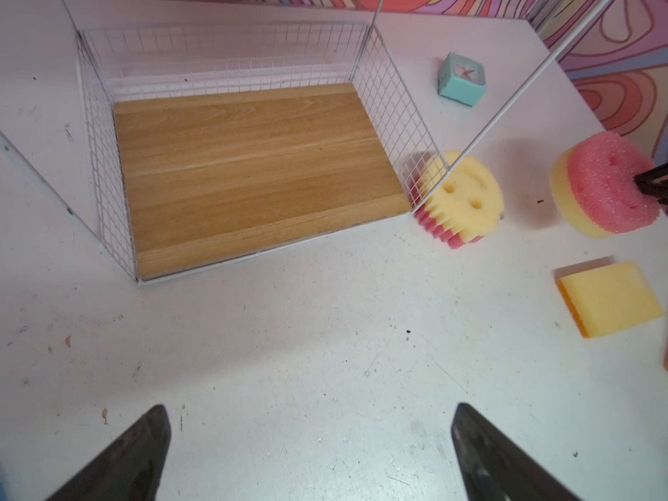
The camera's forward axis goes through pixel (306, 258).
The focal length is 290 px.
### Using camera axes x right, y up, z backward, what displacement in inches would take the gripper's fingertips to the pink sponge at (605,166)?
(12.0, 5.4, -8.1)

